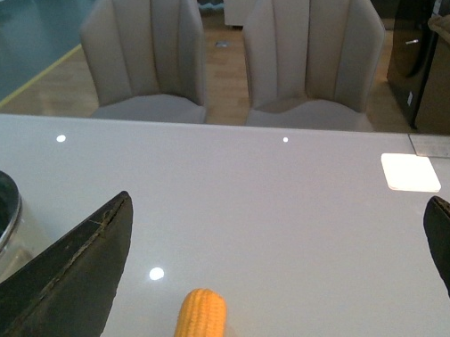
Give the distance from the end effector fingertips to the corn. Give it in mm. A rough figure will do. 318
